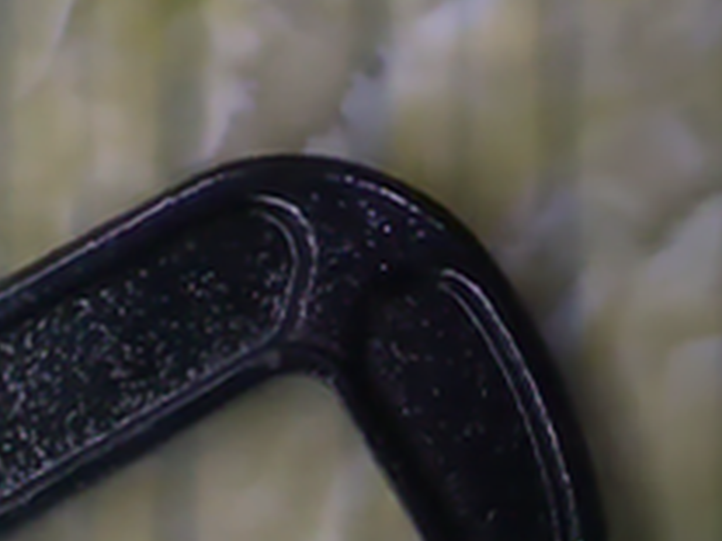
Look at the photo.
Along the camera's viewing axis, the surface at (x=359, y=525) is 13.0 inches out.
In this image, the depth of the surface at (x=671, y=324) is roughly 12.8 inches.
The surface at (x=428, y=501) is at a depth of 12.3 inches.
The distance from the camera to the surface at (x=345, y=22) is 13.0 inches.
